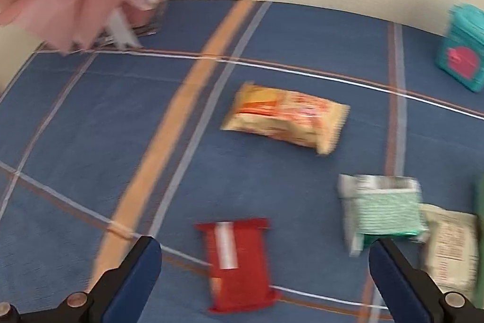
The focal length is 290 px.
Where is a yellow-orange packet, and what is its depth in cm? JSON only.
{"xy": [294, 117], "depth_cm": 24.3}
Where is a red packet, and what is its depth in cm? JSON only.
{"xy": [239, 277], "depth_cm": 19.7}
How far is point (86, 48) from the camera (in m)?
0.27
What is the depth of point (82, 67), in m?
0.36
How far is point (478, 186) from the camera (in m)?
0.23
